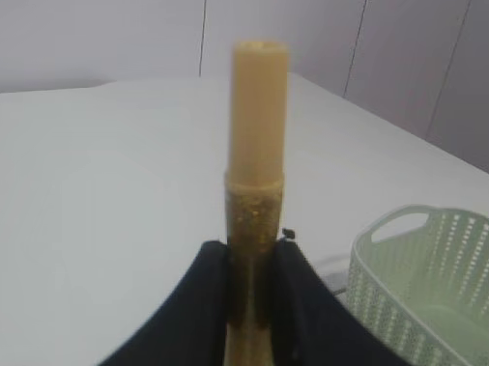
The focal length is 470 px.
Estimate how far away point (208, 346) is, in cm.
7.7
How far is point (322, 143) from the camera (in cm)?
72.9
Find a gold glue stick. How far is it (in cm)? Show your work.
Pixel: (257, 175)
Opposite edges: (227, 218), (280, 220)
Size in pixels = √((280 − 227)² + (220 − 218)²) = 53 px
Actual size ≈ 1.3 cm
Depth = focal length × actual size ÷ size in pixels = 470 × 1.3 ÷ 53 = 11.5 cm
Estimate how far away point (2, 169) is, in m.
0.56
